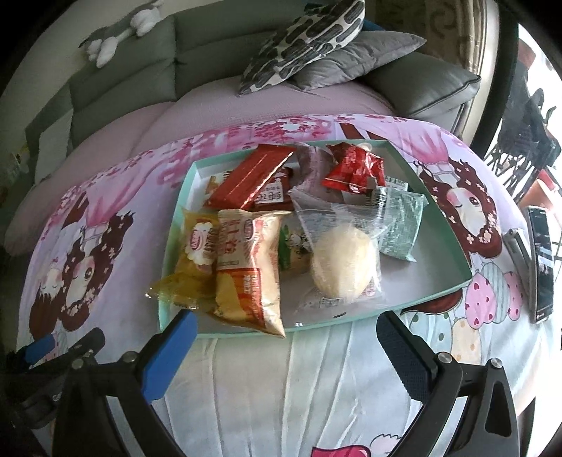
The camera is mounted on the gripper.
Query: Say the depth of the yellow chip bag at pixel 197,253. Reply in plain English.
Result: I'd say 159 mm.
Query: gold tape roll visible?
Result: No
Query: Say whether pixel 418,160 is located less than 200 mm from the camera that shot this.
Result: No
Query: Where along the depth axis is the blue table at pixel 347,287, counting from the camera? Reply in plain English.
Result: I can't see the blue table here.
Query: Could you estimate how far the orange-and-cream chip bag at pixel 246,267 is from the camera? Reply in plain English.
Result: The camera is 139 mm from the orange-and-cream chip bag at pixel 246,267.
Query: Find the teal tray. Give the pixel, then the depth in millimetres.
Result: 453,246, 177 mm
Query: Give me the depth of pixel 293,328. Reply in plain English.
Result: Approximately 163 mm.
